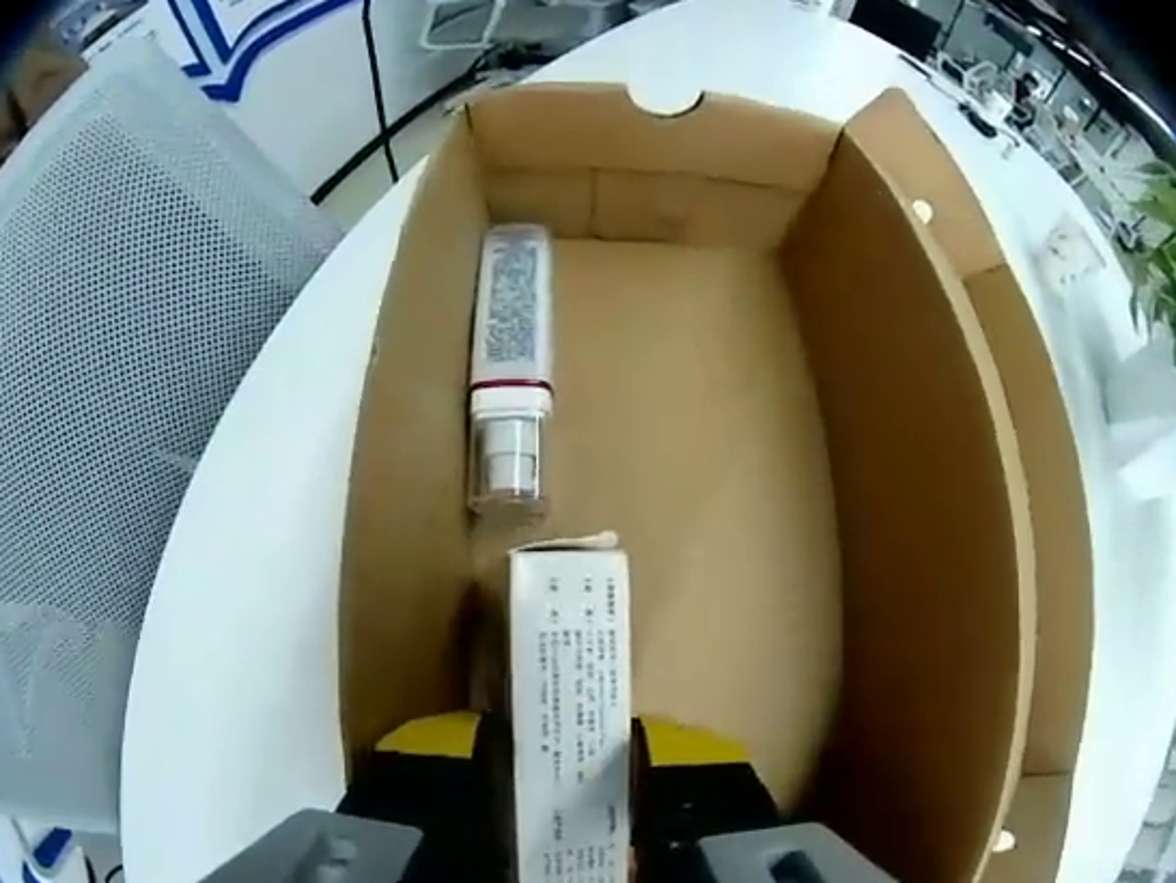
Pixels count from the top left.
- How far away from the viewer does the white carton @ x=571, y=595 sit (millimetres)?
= 92
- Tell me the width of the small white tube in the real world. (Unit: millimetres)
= 26
